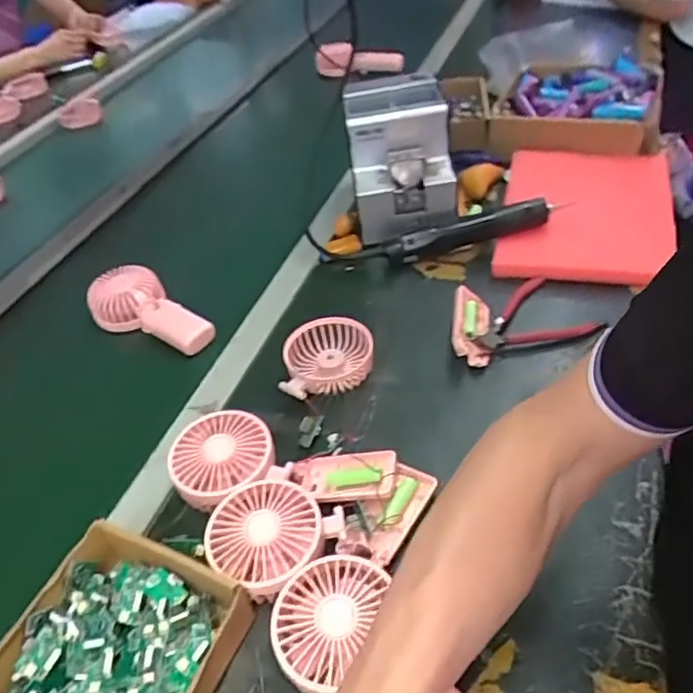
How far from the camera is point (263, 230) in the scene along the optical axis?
1.191 m

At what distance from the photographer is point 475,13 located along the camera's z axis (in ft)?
4.272

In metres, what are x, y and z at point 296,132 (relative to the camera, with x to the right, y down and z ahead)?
(-0.091, -0.387, 1.075)

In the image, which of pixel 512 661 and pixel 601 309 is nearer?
pixel 512 661

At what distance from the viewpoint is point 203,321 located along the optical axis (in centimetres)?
66.5

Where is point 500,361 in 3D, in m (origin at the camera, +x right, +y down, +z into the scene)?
(0.153, 0.015, 0.589)

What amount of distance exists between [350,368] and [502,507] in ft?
0.955

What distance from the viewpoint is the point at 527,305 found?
0.637 metres

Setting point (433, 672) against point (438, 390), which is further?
point (438, 390)

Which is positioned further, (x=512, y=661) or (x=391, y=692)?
(x=512, y=661)

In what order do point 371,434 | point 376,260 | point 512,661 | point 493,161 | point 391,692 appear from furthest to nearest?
point 493,161
point 376,260
point 371,434
point 512,661
point 391,692

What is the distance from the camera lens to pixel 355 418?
56.0cm

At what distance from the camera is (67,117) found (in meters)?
1.182

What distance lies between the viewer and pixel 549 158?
760mm

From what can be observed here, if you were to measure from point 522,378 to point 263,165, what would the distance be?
0.715 metres

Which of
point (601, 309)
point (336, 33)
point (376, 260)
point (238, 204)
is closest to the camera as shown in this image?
point (601, 309)

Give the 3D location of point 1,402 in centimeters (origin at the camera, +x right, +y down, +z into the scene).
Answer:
(-40.2, 6.6, 69.0)

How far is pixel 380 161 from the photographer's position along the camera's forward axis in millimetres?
724

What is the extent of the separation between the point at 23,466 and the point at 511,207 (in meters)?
0.666

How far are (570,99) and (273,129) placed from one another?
51.5 centimetres

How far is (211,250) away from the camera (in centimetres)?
116.9

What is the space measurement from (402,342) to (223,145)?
1.937 feet

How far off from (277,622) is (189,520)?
0.465ft
